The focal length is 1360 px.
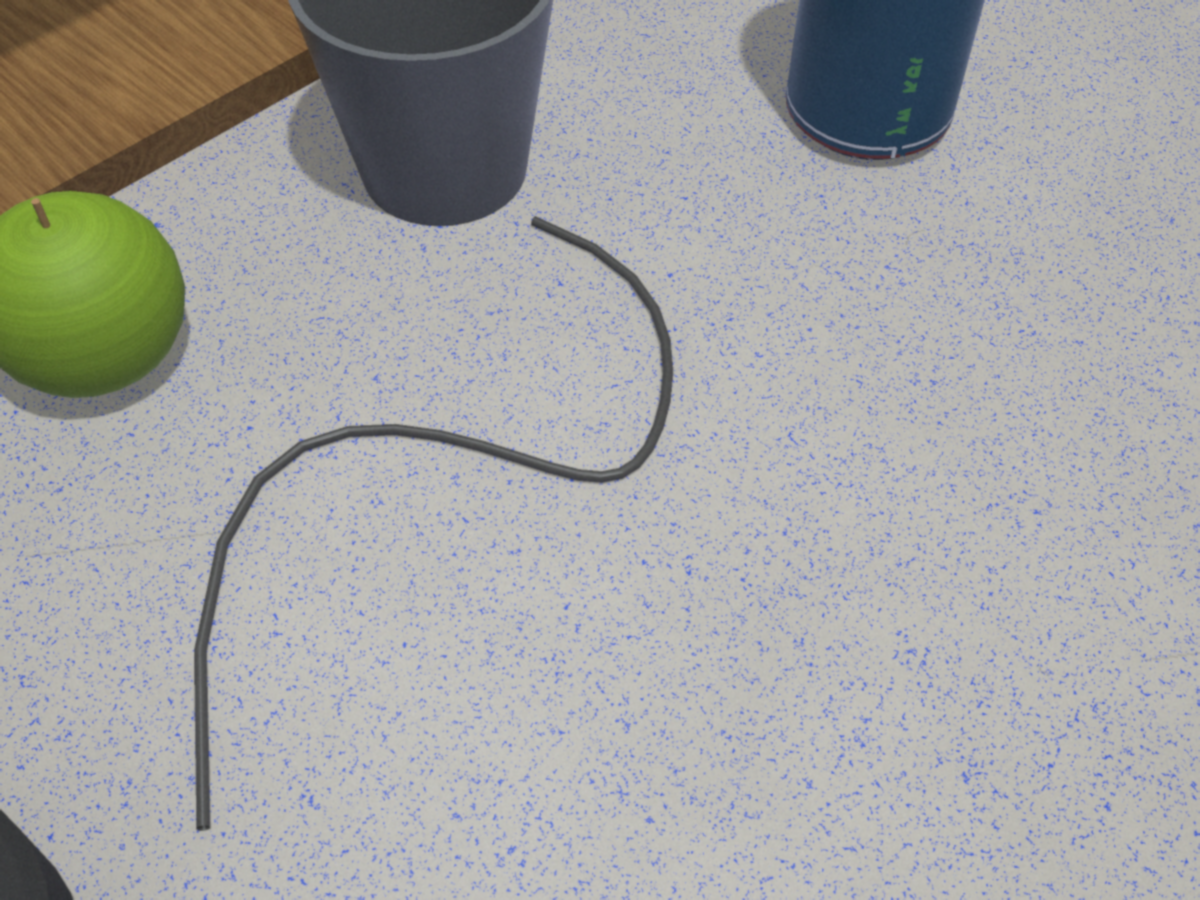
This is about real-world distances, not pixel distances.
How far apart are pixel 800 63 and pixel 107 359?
27.1 centimetres

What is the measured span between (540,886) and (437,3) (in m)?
0.319

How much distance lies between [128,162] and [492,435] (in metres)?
0.186

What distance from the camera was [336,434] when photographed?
44.1 centimetres

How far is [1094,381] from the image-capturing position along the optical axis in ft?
1.509

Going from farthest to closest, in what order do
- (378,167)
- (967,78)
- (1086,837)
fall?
(967,78) → (378,167) → (1086,837)

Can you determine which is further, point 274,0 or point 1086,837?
point 274,0

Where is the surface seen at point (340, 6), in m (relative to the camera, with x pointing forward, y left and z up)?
(0.484, 0.092, 0.158)

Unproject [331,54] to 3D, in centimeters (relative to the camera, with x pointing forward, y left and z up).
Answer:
(43.7, 8.6, 12.7)

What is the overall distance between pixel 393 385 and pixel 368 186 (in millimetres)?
89

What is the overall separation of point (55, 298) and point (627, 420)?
18.1cm

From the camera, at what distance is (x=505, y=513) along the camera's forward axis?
0.427 meters

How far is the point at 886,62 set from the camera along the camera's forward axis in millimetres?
481

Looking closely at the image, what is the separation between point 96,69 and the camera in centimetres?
53.1

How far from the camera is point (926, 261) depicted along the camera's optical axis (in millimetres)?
493

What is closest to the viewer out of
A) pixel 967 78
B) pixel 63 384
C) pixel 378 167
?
pixel 63 384

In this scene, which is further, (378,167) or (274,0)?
(274,0)

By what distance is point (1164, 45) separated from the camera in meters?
0.568

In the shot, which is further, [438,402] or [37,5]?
[37,5]

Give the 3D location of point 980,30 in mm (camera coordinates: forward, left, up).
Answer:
(573, -161, 177)

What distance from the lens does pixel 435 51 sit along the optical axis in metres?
0.517

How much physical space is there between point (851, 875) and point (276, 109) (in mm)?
365

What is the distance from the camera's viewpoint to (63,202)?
16.66 inches
